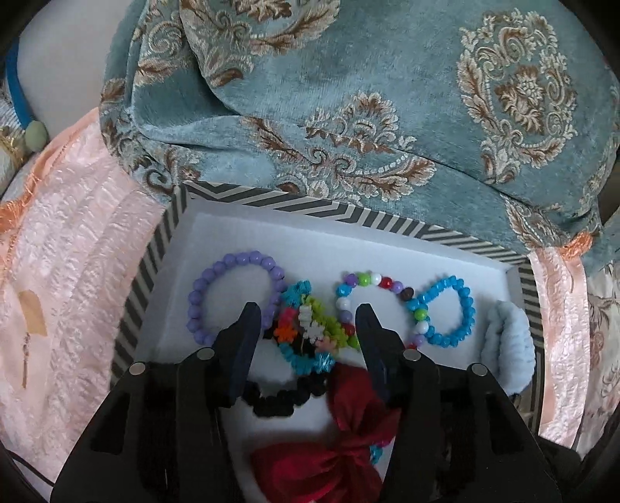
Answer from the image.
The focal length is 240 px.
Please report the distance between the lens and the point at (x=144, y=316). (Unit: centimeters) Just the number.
11.6
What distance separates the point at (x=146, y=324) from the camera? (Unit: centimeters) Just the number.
11.8
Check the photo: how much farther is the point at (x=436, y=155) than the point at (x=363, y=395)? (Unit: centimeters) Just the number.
8.0
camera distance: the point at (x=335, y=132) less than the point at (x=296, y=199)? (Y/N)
N.
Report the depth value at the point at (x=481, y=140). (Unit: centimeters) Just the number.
18.5
